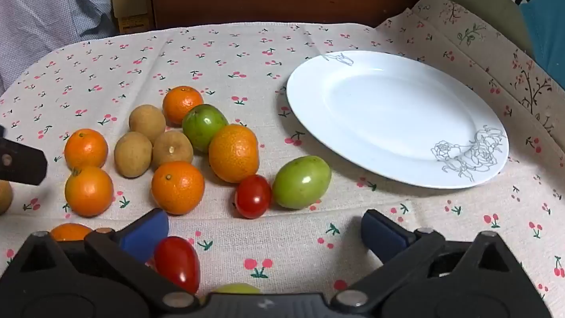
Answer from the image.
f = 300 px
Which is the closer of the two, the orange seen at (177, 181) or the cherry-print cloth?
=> the orange
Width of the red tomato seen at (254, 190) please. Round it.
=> 2 cm
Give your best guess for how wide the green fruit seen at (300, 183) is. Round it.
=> 3 cm
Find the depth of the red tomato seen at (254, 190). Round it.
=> 15 cm
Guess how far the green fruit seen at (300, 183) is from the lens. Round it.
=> 15 cm
